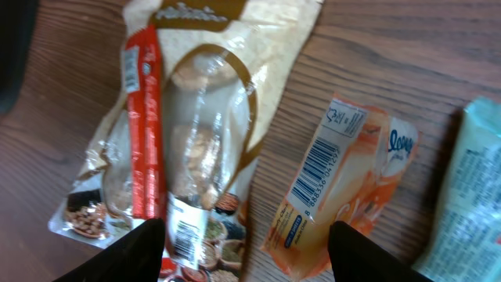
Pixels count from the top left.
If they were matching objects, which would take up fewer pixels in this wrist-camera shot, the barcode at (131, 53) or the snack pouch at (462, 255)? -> the barcode
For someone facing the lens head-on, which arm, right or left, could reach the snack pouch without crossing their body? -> left
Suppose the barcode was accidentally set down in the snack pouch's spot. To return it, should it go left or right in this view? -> left
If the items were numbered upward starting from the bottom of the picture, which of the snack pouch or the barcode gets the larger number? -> the barcode
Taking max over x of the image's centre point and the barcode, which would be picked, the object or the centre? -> the centre
